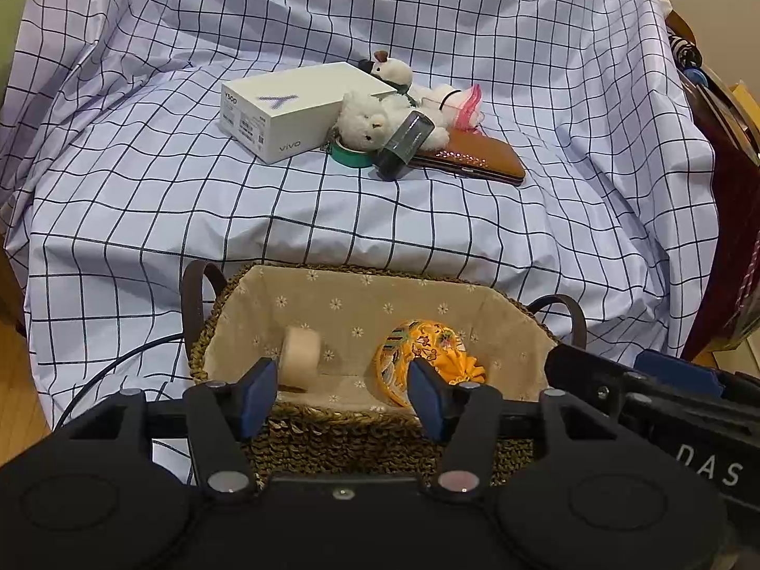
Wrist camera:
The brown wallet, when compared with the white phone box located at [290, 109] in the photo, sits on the right.
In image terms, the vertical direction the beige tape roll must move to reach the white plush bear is up.
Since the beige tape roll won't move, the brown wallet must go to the left in the image to meet it.
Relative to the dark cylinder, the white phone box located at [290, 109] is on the left in the image.
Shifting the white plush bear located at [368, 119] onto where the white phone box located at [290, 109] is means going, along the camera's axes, 7.3 cm left, 0.5 cm up and 1.7 cm back.
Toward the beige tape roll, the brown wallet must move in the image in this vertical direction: down.
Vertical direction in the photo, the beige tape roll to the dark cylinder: up.
